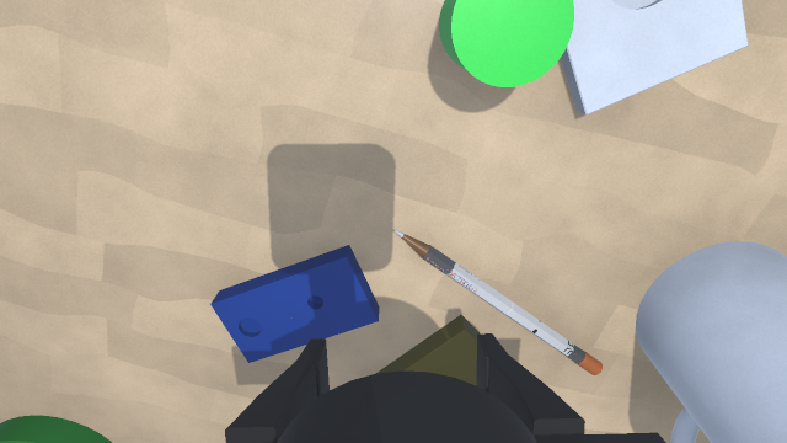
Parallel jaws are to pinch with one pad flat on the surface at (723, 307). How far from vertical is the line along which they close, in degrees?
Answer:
90
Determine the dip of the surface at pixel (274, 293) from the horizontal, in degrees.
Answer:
0
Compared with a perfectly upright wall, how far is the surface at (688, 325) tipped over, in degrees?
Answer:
0
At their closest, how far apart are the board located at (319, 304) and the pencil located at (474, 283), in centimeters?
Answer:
2
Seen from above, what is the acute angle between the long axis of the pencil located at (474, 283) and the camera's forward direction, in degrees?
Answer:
55
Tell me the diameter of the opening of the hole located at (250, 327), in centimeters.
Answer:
1
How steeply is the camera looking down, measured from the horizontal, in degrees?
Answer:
66
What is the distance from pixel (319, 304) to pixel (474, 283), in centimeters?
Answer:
7
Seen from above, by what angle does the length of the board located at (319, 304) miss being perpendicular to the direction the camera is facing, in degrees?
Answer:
21
